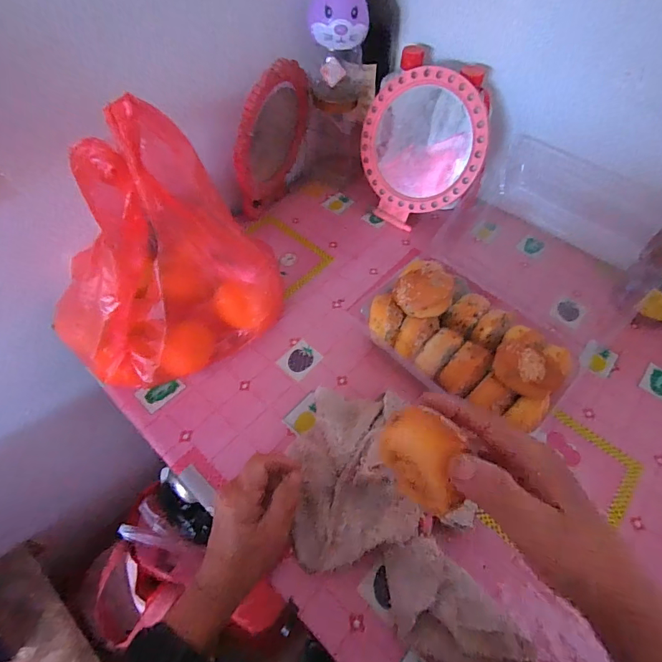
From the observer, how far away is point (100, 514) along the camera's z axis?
2.694 feet

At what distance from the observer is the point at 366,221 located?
611 millimetres

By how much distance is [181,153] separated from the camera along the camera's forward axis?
336 mm

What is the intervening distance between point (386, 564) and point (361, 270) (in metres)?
0.35

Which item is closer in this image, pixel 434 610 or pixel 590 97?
pixel 434 610

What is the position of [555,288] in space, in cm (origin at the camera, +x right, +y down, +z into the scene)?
(30.8, -5.8, 55.3)

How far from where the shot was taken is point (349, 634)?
329 millimetres

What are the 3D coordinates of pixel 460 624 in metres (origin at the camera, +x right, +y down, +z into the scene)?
(0.099, 0.224, 0.317)

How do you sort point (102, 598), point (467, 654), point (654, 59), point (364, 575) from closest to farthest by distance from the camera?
point (467, 654)
point (364, 575)
point (654, 59)
point (102, 598)

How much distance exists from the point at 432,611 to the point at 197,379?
31.2 cm

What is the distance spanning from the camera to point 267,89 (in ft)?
1.58

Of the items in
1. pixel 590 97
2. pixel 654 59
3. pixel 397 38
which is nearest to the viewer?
pixel 654 59

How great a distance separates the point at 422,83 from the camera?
1.690 ft

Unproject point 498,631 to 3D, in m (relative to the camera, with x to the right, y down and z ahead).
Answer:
(0.127, 0.226, 0.312)

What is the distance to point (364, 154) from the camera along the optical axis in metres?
0.59

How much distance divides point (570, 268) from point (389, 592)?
0.48m

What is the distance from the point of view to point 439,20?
1.739ft

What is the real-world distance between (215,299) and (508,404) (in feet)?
1.01

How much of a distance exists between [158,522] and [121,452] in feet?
0.77

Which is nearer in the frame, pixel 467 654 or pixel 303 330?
pixel 467 654

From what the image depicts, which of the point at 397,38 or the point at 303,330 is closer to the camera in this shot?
the point at 303,330

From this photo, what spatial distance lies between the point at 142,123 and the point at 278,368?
0.881 feet

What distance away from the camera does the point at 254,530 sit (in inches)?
12.49
